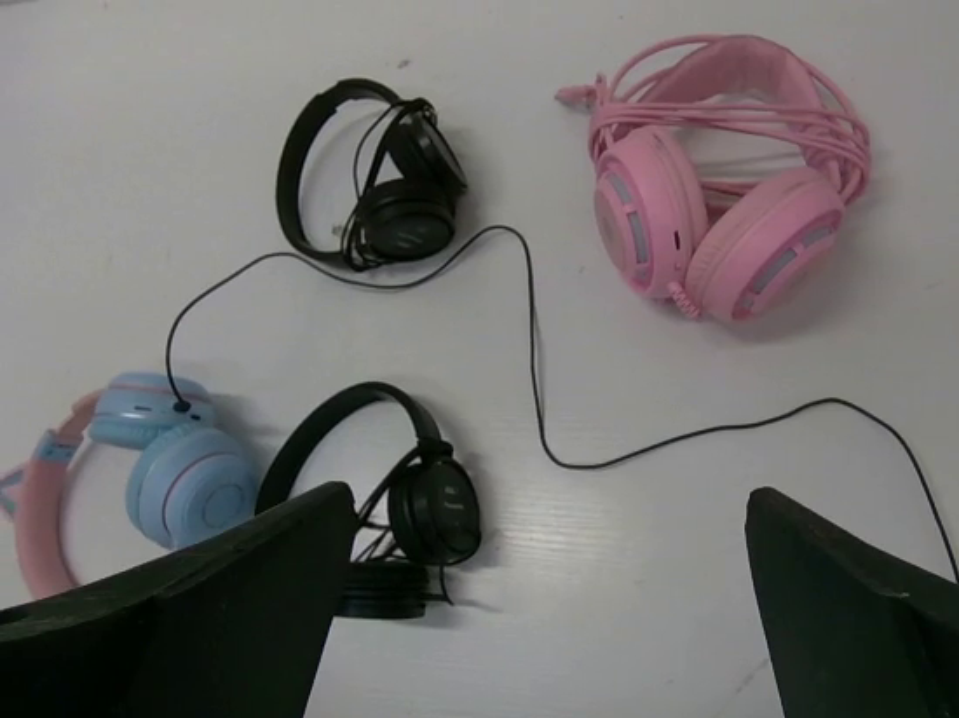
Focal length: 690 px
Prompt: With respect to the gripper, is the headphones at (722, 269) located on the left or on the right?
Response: right

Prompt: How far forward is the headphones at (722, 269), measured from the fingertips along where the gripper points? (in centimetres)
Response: 23.7

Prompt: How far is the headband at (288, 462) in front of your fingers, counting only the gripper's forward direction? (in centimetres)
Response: 21.4

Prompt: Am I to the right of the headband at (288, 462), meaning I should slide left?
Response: yes

